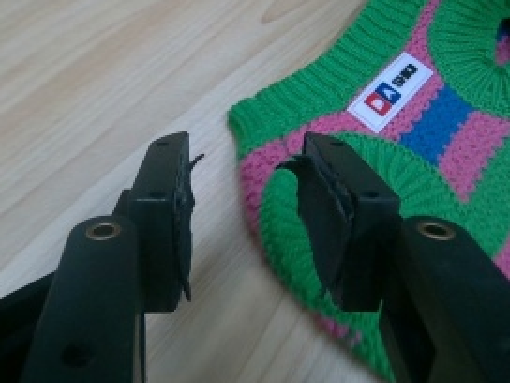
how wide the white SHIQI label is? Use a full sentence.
A gripper closing on the white SHIQI label needs an opening of about 1.5cm.
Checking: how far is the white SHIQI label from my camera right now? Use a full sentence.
The distance between the lens and the white SHIQI label is 14.9cm.
